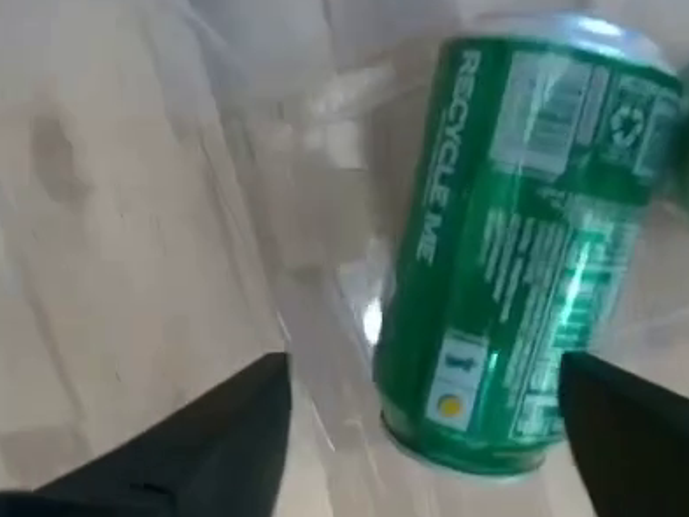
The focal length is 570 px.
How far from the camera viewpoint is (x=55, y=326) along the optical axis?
228 millimetres

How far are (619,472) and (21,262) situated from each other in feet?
0.720

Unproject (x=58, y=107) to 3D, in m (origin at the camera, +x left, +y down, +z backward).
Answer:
(0.102, -0.054, -0.210)

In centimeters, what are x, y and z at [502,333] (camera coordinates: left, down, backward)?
(-3.9, 1.9, -13.9)

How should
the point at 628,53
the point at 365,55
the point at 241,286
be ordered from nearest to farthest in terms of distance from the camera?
the point at 628,53 → the point at 365,55 → the point at 241,286

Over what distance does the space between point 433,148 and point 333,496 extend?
15.4 cm

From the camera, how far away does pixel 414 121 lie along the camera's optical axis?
19.8 cm

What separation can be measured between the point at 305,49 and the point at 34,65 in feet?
0.318

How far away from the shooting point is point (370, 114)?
199 millimetres

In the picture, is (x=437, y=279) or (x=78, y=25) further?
(x=78, y=25)

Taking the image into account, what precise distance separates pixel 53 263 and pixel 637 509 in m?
0.213

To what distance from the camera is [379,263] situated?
0.210 meters

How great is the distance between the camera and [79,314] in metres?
0.226

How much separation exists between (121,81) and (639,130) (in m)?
0.168

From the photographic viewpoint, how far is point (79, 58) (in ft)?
0.676

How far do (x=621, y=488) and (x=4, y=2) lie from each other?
0.235 m

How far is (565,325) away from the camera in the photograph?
139 mm

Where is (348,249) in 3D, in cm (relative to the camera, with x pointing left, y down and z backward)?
(-0.2, -0.3, -21.0)

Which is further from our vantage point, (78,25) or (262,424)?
(78,25)

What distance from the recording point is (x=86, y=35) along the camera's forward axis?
20.4cm

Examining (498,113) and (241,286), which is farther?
(241,286)

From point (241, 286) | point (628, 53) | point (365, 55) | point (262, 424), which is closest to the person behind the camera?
point (262, 424)

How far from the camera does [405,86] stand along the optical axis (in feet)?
0.644
